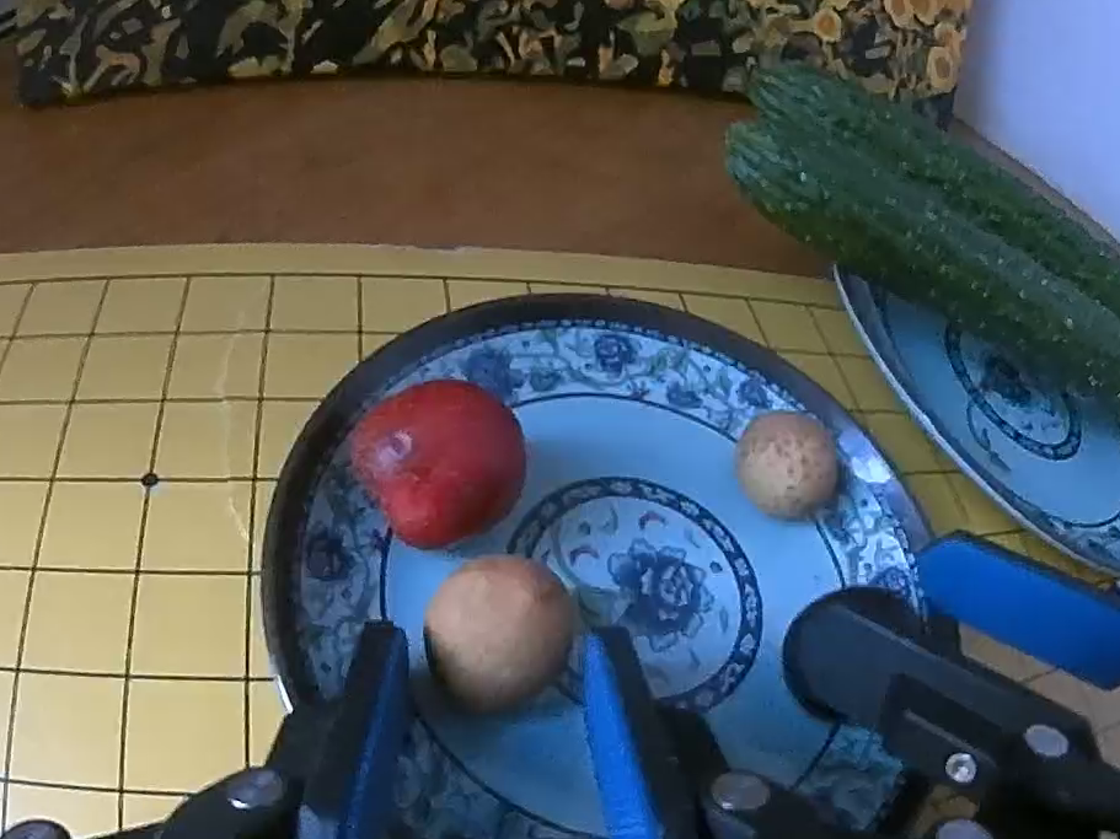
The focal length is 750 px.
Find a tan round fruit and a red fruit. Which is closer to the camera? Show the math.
Tan round fruit: at (787, 466), depth ≈ 15.3 cm
Red fruit: at (443, 460), depth ≈ 13.1 cm
Comparison: 13.1 < 15.3
Answer: red fruit
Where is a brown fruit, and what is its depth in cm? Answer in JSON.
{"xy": [500, 632], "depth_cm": 11.6}
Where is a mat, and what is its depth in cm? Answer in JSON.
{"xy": [31, 537], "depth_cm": 13.8}
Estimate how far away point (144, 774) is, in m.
0.115
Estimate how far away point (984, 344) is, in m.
0.230
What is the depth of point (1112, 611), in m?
0.106
